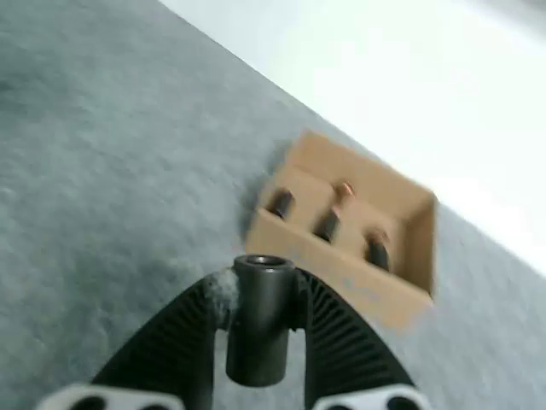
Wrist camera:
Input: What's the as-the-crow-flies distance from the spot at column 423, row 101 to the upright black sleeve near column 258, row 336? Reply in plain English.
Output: It's about 43.5 cm.
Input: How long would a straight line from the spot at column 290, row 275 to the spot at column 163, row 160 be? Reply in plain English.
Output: I'd say 29.9 cm.
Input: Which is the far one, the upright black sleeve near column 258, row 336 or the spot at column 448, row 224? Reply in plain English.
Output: The spot at column 448, row 224, by depth.
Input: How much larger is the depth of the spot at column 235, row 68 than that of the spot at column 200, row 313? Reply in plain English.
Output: That's about 46.5 cm.
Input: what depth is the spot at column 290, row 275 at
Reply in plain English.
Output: 11.3 cm.
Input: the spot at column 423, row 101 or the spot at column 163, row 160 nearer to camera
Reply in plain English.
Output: That would be the spot at column 163, row 160.
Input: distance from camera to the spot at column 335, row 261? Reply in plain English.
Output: I'd say 31.1 cm.
